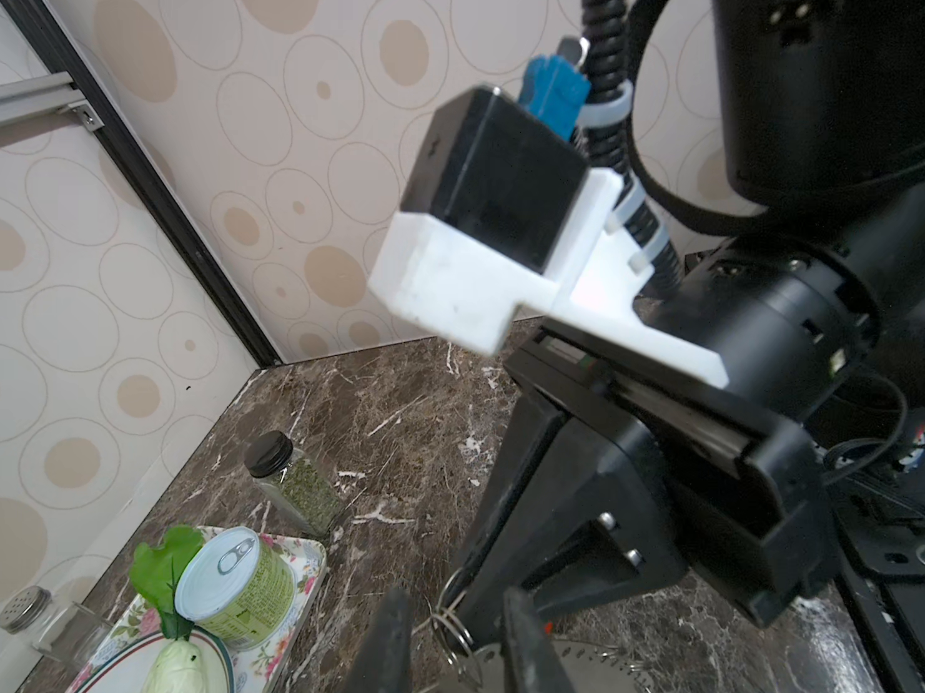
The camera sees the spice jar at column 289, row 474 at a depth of 386 mm.
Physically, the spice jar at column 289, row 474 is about 108 mm in length.
